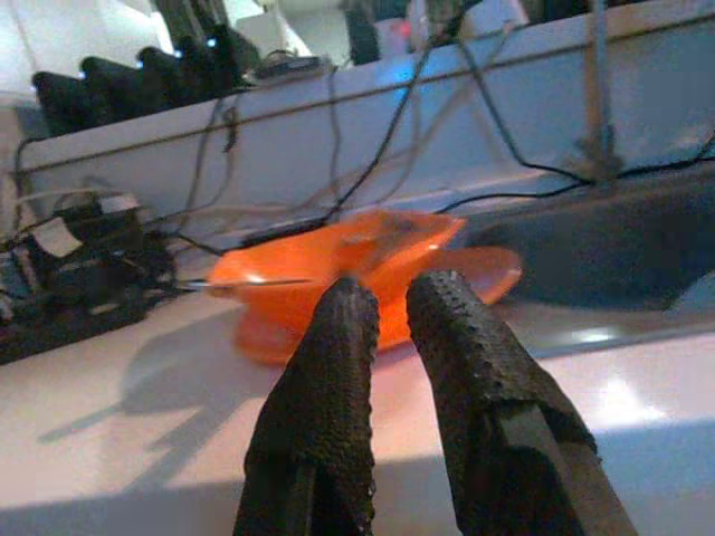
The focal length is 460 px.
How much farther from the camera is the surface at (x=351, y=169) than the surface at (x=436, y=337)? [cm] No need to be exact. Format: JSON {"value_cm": 59}
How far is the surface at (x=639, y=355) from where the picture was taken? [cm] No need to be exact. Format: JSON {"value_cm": 24}
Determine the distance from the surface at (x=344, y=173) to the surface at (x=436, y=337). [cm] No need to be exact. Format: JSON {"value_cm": 62}
